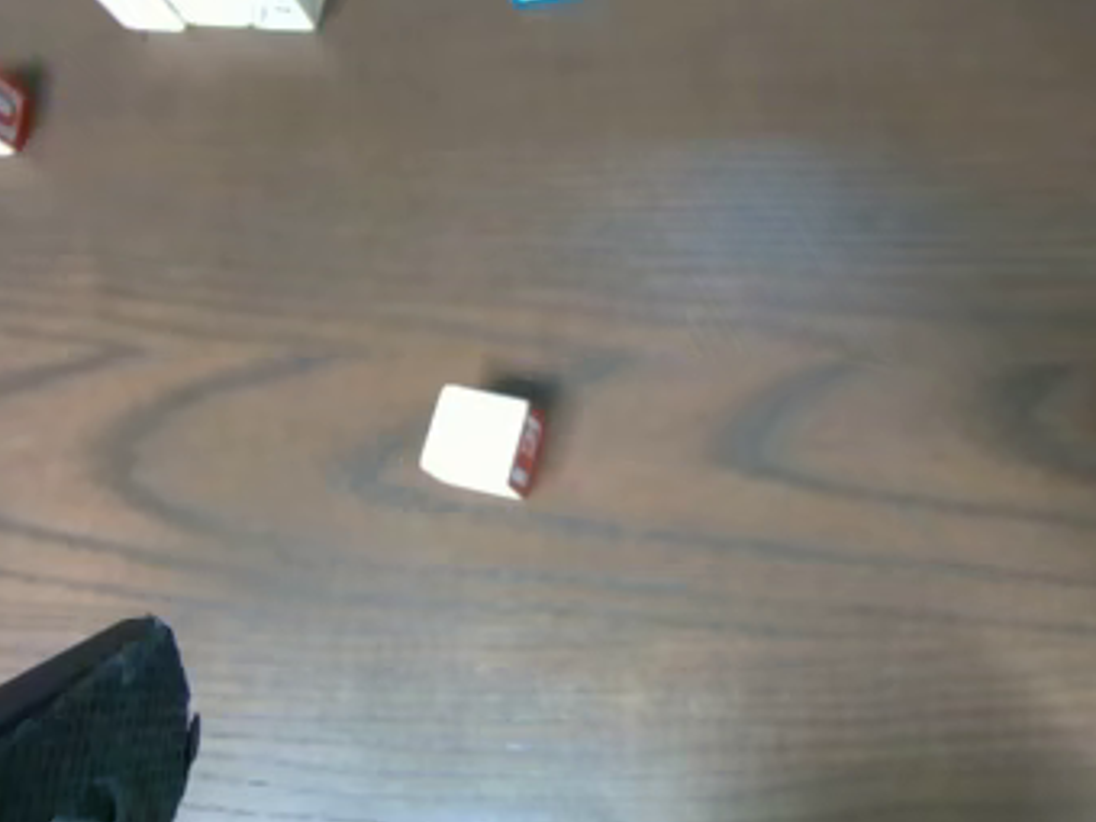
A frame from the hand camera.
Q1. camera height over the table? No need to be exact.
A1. Approx. 37 centimetres.

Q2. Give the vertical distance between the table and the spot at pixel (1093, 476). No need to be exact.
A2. Approx. 0 centimetres.

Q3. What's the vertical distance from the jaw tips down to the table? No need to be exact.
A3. Approx. 27 centimetres.

